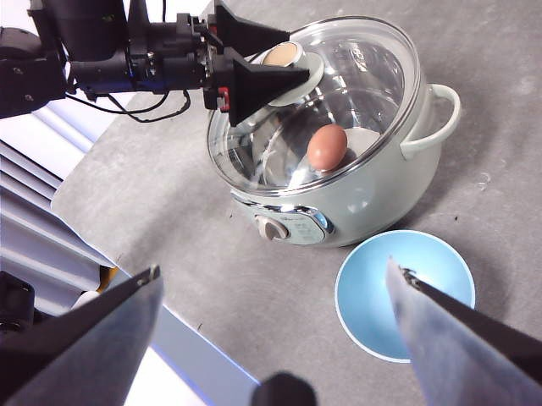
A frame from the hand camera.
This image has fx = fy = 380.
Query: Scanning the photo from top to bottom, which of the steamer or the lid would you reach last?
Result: The steamer.
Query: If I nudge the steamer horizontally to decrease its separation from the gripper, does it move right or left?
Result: Left.
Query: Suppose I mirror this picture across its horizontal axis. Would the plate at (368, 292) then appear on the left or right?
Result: Right.
